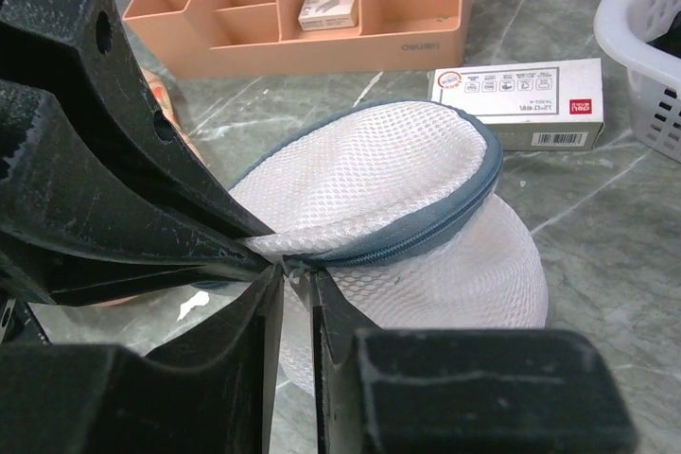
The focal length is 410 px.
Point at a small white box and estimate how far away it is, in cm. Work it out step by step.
Pixel: (533, 99)
Endpoints: (514, 64), (520, 149)
Apparent size = √((520 - 514)² + (149 - 64)²) = 85 px
True size ≈ 6.2 cm
Depth = focal length · true size / apparent size = 410 · 6.2 / 85 = 29.9 cm
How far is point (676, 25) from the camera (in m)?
0.234
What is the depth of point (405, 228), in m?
0.136
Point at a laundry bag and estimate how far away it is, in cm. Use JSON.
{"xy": [370, 191], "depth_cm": 18.6}
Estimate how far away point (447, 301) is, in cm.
15.6
